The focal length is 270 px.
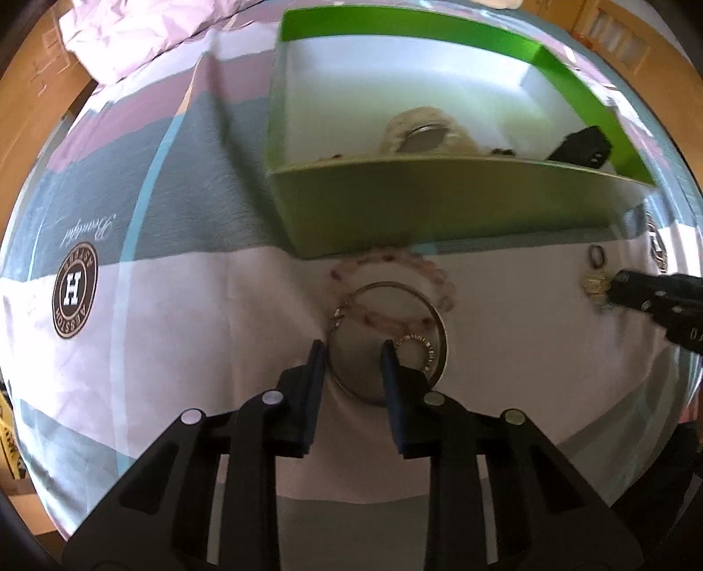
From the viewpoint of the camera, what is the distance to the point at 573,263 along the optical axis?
0.150m

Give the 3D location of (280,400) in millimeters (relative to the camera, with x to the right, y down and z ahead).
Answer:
(-22, 37, 74)

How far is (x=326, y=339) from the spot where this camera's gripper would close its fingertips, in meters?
0.013

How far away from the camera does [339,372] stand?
12.7 cm

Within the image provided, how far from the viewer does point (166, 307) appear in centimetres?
13.3

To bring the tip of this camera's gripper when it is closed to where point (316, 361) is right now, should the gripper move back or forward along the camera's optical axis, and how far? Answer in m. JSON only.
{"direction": "back", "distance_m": 0.028}

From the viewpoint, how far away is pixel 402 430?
0.222 feet

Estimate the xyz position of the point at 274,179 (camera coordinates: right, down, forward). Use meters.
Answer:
(-0.025, -0.032, 0.080)

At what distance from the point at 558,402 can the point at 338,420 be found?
13.7cm

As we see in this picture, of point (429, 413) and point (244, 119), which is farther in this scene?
point (244, 119)

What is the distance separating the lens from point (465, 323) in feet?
0.446

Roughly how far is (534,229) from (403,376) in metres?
0.141

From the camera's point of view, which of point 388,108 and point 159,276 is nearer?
point 159,276

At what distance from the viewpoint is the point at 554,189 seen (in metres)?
0.101

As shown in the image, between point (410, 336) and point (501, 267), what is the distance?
0.073 metres

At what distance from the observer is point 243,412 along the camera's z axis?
6.8 cm

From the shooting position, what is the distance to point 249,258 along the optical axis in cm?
14.3

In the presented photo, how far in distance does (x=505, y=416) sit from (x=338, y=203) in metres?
0.094

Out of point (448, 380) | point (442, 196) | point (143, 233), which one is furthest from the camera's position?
point (143, 233)

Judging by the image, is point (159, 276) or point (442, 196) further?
point (159, 276)

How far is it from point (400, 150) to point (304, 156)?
6.5cm

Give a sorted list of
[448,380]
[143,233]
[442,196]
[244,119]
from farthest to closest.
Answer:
[244,119]
[143,233]
[448,380]
[442,196]

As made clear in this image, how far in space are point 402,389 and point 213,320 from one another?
10.5cm

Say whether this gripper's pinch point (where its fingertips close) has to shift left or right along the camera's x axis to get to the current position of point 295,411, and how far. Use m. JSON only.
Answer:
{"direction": "left", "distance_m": 0.017}

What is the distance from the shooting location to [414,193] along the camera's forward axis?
0.099m

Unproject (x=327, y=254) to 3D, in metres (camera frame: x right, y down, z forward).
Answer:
(-0.013, -0.014, 0.143)

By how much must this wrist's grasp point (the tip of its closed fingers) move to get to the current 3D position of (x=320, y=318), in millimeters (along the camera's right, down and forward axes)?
(-15, -15, 4)
